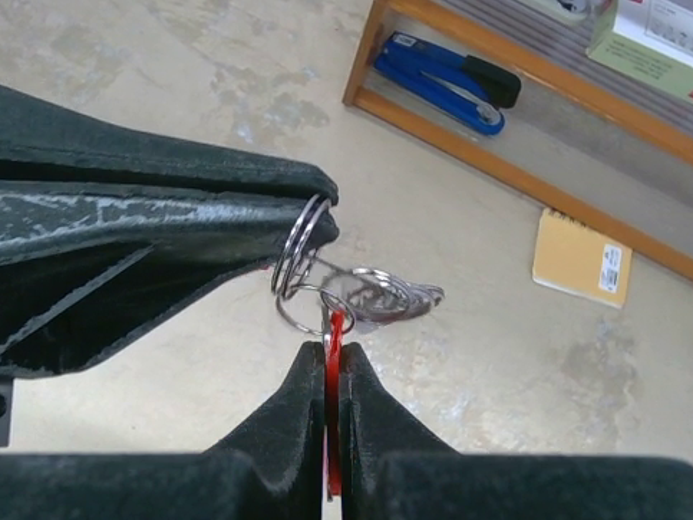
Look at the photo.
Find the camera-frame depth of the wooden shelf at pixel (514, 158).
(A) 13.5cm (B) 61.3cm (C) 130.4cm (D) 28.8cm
(B) 61.3cm

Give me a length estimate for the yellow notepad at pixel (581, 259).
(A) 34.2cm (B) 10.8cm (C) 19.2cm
(B) 10.8cm

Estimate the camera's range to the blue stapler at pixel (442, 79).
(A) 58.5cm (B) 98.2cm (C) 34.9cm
(A) 58.5cm

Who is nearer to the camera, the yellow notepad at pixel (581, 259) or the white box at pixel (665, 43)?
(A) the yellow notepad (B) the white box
(B) the white box

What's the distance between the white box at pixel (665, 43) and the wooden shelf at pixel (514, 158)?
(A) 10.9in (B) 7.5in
(B) 7.5in

